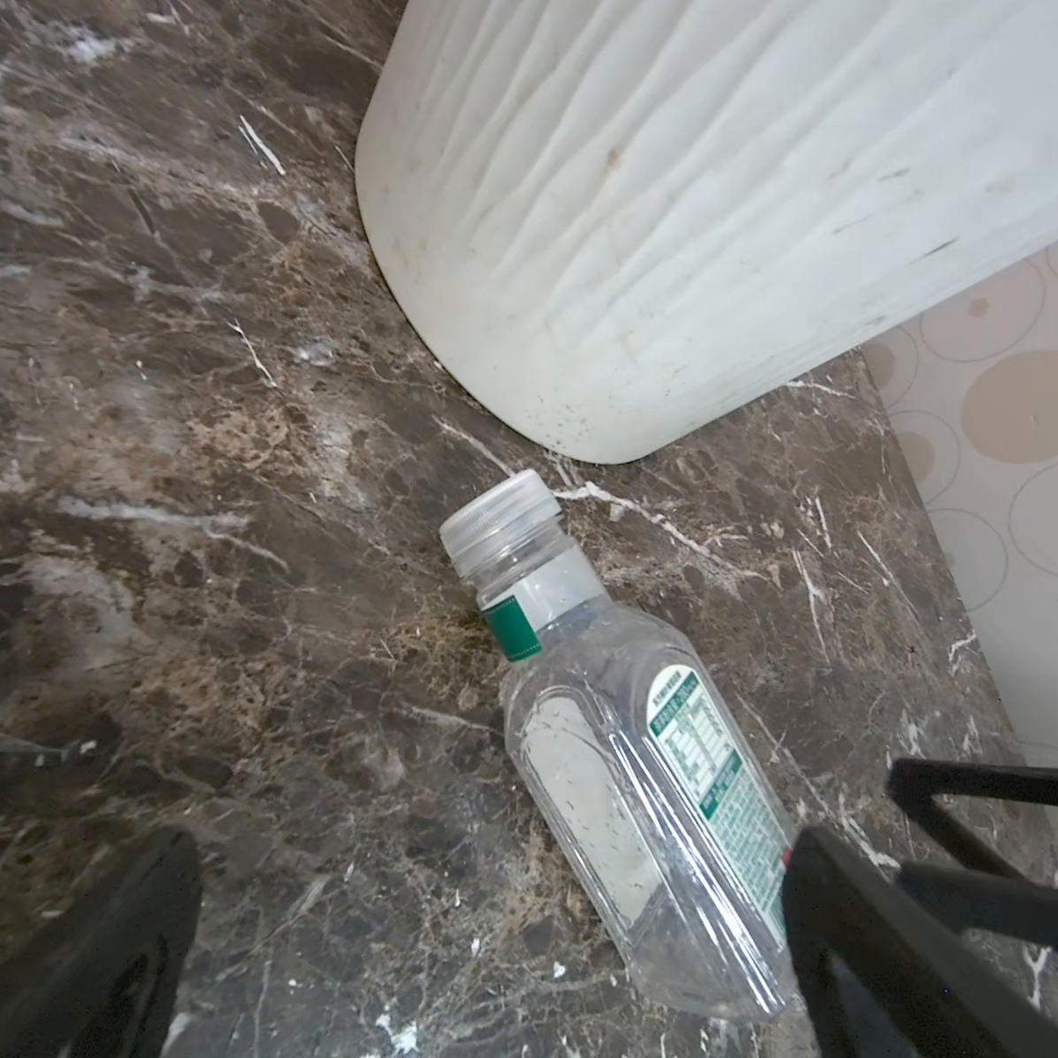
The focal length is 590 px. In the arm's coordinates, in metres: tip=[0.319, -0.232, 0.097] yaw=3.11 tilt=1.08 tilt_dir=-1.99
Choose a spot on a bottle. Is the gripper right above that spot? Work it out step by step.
Bottle: at (667, 821)
Spot straight below the gripper: (289, 870)
Error right in the image ≈ 0.085 m
Error up in the image ≈ 0.011 m
Image right, in the arm's axes = (cos(yaw), sin(yaw)) = (cos(3.11), sin(3.11)) = (-1.000, 0.032)
Image up, in the arm's axes = (-sin(yaw), cos(yaw)) = (-0.032, -1.000)
Move = error right × image right + error up × image up = 0.085 × (-1.000, 0.032) + 0.011 × (-0.032, -1.000) = (-0.085, -0.008) m
Goal = tip + move = (0.319, -0.232) + (-0.085, -0.008) = (0.234, -0.240) m
Length of the move = √((-0.085)² + (-0.008)²) = 0.085 m
Lined up (within 0.02 m)? 0.085 ≥ 0.02, so no
